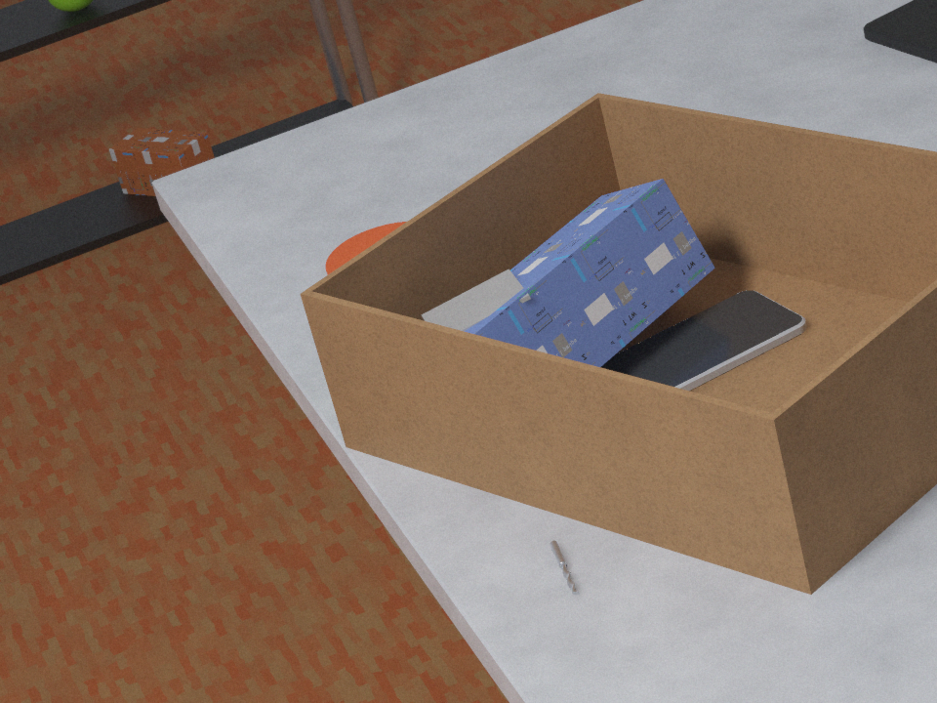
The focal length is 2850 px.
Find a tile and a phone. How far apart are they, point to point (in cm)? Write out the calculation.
Tile: at (476, 303), depth ≈ 186.6 cm
Phone: at (711, 342), depth ≈ 190.2 cm
Difference across the image ≈ 15.9 cm
Depth difference = 190.2 - 186.6 = 3.6 cm
Total distance = √(difference across the image² + depth difference²) = √(15.9² + 3.6²) = 16.3 cm
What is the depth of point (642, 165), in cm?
202.4
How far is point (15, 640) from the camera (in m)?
3.025
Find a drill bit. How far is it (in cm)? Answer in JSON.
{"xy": [563, 566], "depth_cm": 172.0}
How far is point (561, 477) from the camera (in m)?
1.759
